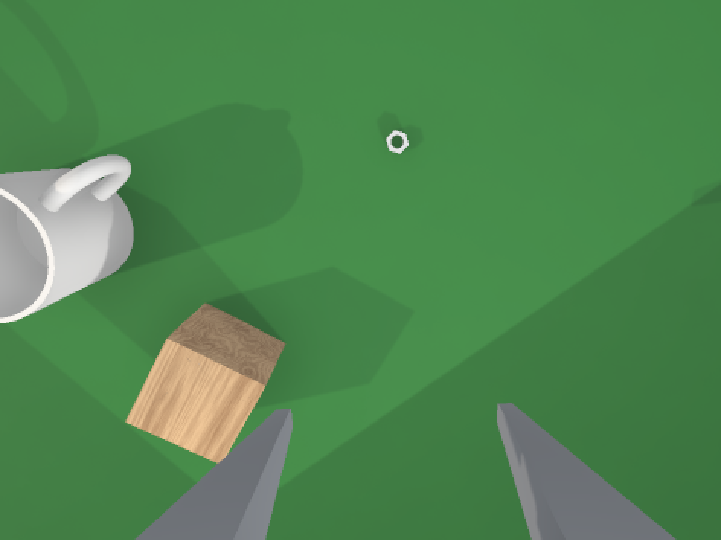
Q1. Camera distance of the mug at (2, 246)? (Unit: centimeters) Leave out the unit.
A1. 31.5

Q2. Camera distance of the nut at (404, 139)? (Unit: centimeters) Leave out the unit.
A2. 30.1

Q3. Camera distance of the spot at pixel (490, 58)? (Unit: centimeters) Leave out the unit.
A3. 29.2

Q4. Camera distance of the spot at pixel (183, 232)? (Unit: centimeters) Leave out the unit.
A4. 33.0

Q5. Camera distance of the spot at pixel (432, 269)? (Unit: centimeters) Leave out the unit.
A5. 32.9

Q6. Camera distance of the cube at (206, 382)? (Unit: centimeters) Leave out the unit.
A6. 28.8

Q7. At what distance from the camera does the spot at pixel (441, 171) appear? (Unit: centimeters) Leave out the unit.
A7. 31.1

